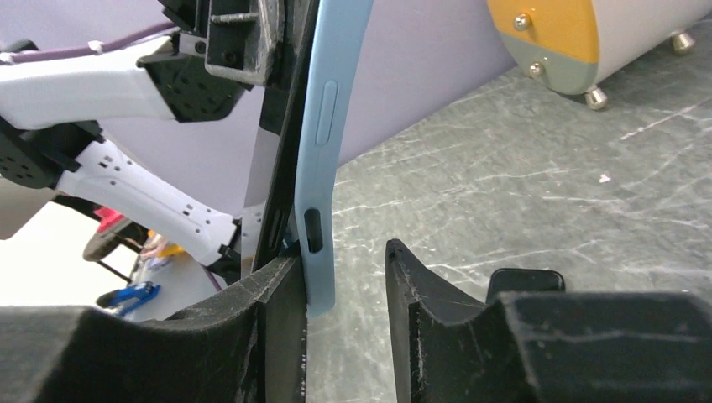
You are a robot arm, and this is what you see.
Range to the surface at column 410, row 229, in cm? 54.3 cm
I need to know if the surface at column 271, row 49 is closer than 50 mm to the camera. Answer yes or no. no
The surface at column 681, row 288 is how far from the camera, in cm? 31.8 cm
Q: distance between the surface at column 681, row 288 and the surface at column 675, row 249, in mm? 40 mm
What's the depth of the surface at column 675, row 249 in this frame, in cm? 34.0 cm
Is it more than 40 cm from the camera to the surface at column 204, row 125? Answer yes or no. yes
